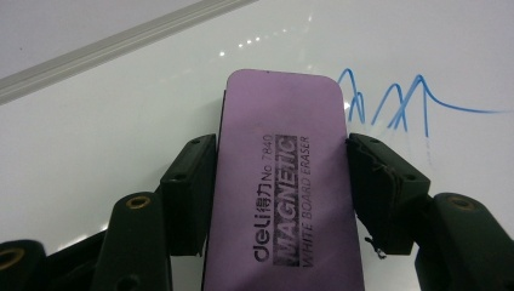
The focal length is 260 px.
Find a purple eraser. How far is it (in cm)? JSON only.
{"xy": [283, 245], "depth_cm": 7.6}
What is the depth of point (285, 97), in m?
0.10
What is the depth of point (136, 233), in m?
0.05
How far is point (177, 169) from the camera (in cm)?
7.2
